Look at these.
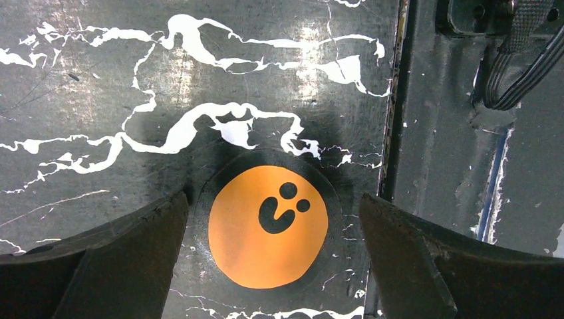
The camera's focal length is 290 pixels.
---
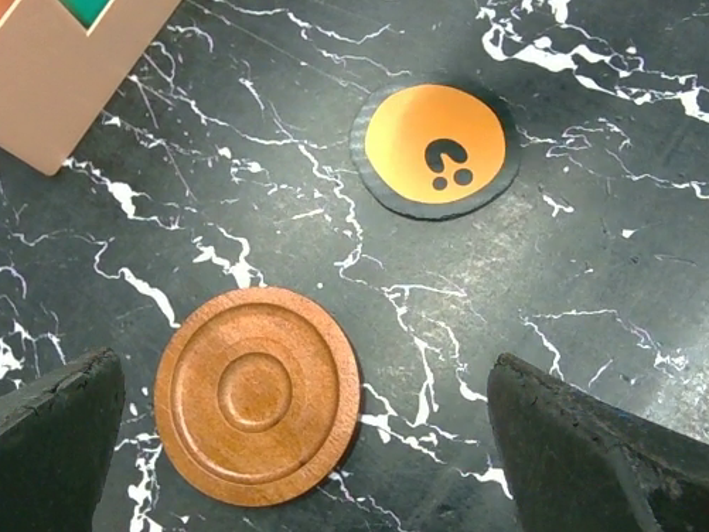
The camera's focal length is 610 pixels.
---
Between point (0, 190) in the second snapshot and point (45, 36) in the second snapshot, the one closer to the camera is point (45, 36) in the second snapshot.
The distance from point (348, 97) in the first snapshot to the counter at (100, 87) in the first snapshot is 4.7 inches.
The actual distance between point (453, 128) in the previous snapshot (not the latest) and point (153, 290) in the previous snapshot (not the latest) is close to 6.6 inches.
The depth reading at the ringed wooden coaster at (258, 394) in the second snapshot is 12.1 inches.
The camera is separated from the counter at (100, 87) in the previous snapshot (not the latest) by 5.2 inches.
